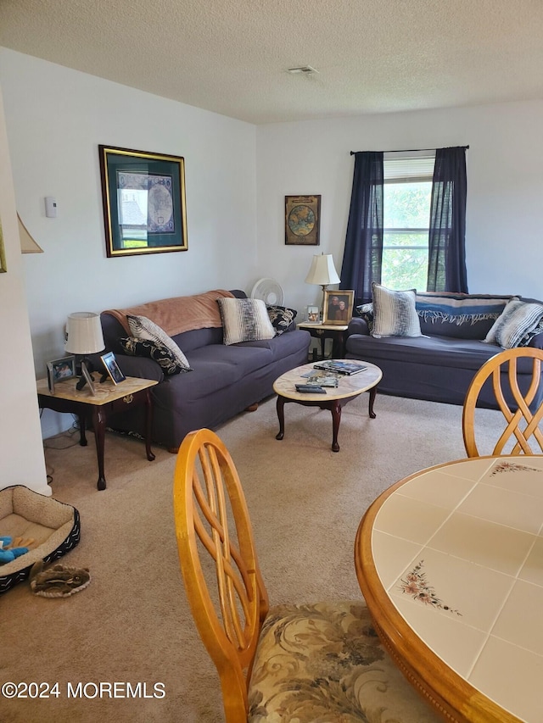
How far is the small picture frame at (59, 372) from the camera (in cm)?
314.8
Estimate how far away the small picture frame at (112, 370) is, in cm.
320.7
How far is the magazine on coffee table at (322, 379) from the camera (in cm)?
369.3
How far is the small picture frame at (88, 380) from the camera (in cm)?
299.0
